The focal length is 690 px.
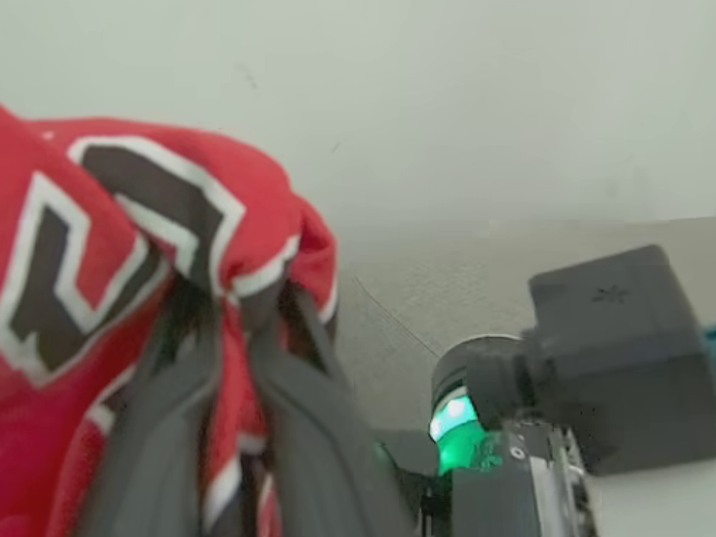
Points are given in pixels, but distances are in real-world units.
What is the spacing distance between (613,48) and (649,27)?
0.087 meters

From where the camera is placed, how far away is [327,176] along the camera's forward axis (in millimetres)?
885

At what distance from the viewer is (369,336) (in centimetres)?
61.7

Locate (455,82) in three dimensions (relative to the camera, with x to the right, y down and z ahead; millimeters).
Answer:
(131, -255, 958)

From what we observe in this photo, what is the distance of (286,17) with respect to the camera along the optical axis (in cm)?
72.9

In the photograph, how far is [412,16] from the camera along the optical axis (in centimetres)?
84.4

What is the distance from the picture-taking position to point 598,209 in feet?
4.597

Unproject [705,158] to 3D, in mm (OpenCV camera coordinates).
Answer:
(723, -237, 1581)

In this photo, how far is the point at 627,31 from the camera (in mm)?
1150

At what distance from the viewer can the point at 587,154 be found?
127.0 centimetres

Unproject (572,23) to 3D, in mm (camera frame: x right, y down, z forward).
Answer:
(311, -361, 1050)

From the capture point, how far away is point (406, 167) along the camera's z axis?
98.4 centimetres

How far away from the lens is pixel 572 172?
1.271m
